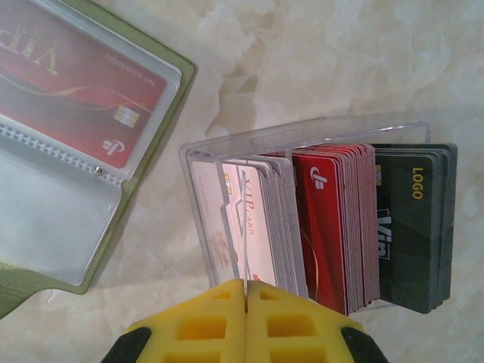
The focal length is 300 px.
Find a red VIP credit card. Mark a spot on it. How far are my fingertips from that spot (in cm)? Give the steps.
Where the fingertips would meet: pixel (244, 297), depth ≈ 9.3 cm
Red VIP credit card: pixel (69, 88), depth ≈ 14.8 cm
Forward = object depth - fingertip depth = 14.8 - 9.3 = 5.5 cm
Right of the fingertips ≈ -8.7 cm
Down from the fingertips ≈ -8.3 cm
Total distance = √(forward² + right² + down²) = √(5.5² + (-8.7)² + (-8.3)²) = 13.2 cm
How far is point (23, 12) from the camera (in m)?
0.138
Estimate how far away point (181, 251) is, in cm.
19.7
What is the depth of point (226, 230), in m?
0.170
